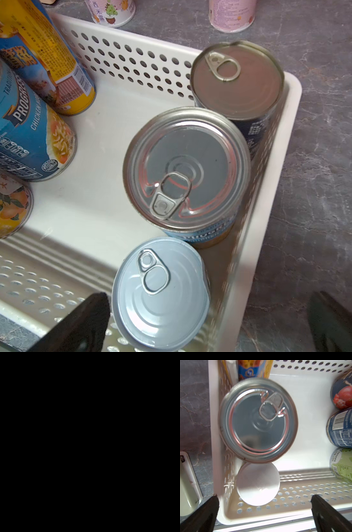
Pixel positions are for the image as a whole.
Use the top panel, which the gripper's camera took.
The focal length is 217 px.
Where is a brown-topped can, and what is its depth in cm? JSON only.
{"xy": [237, 77], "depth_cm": 17.2}
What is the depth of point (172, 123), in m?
0.157
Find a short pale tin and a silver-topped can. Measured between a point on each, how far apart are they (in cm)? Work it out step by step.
Short pale tin: pixel (160, 294), depth ~ 16.3 cm
Silver-topped can: pixel (187, 167), depth ~ 14.9 cm
Offset across the image ~ 9.1 cm
Depth offset = 16.3 - 14.9 = 1.4 cm
Total distance = sqrt(offset across the image**2 + depth offset**2) = sqrt(9.1**2 + 1.4**2) = 9.2 cm
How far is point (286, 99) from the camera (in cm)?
19.6
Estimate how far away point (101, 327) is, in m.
0.092
